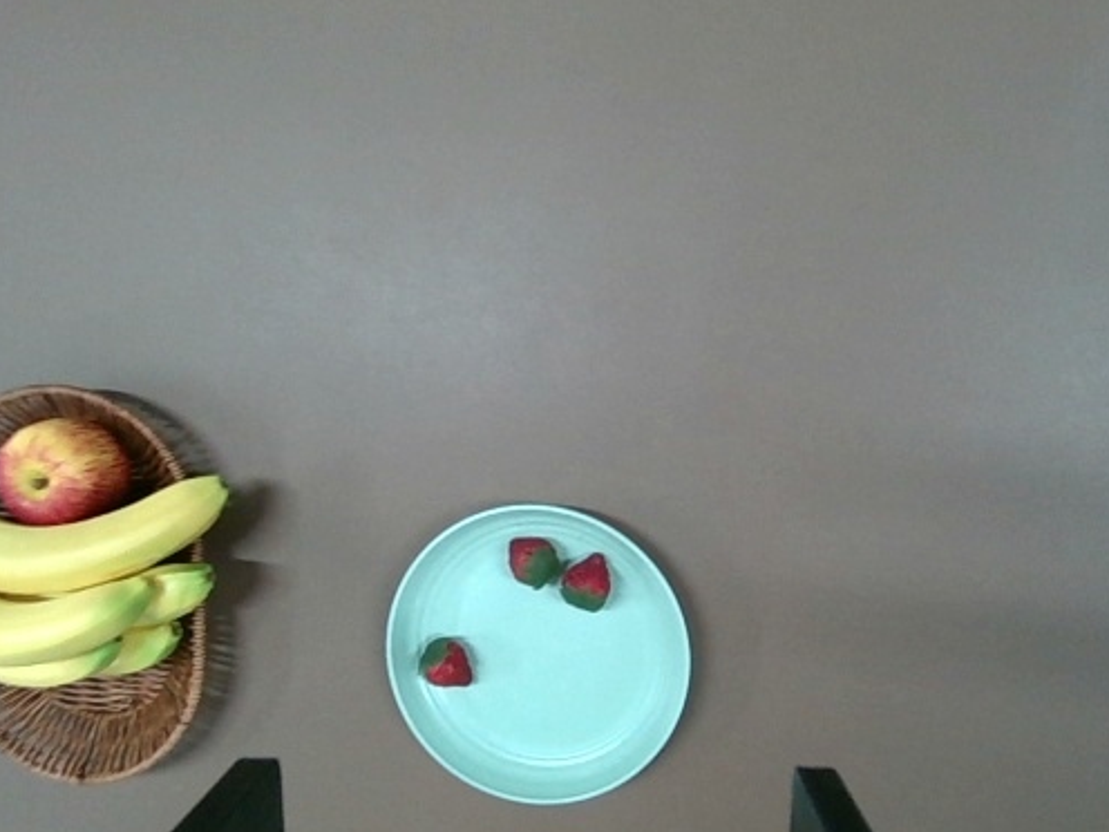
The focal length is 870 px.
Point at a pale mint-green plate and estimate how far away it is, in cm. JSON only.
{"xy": [539, 716], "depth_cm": 58.1}
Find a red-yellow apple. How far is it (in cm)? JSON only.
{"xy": [61, 470], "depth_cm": 54.0}
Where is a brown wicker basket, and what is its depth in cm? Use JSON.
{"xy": [86, 725], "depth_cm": 62.8}
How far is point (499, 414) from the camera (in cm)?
56.8
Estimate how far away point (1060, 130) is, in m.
0.50
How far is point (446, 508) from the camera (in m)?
0.58
